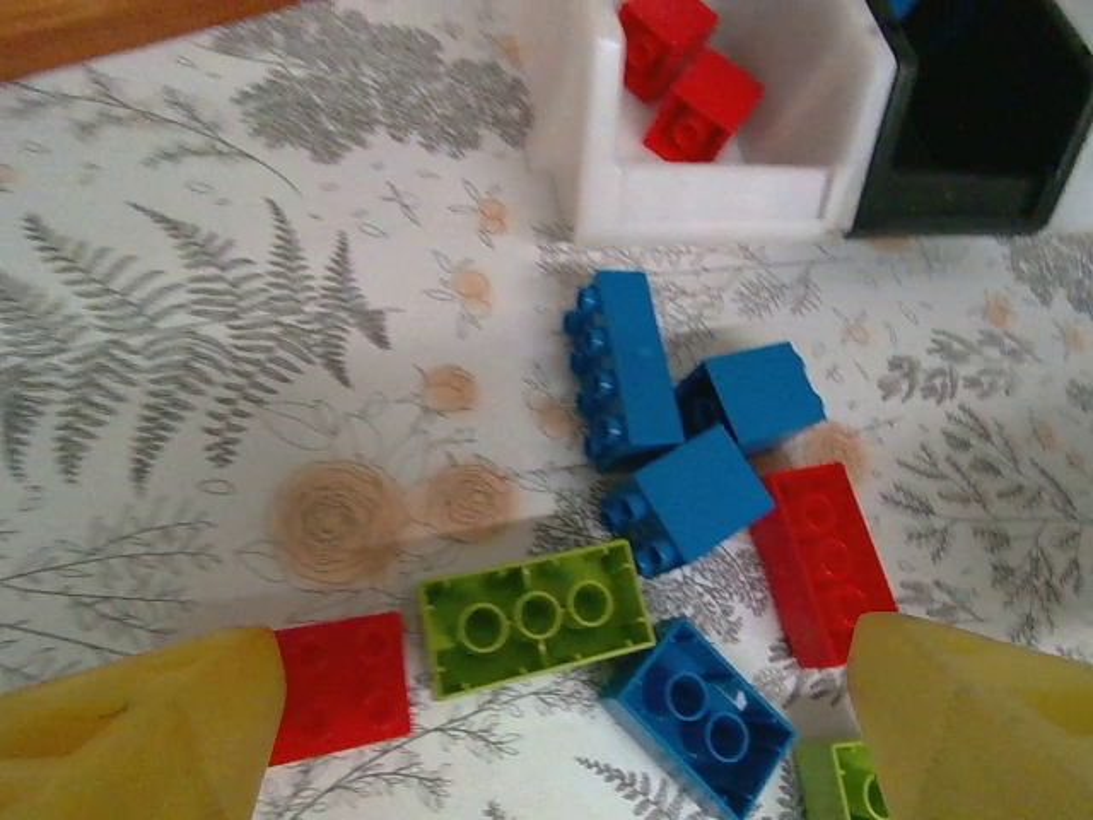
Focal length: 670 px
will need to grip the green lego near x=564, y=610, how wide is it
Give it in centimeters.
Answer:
3.1 centimeters.
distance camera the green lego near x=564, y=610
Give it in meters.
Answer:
0.192 meters.
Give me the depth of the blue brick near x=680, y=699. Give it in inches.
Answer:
7.8 inches.
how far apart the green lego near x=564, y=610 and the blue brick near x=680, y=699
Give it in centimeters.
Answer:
4.5 centimeters.
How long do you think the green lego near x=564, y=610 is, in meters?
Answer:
0.063 meters.
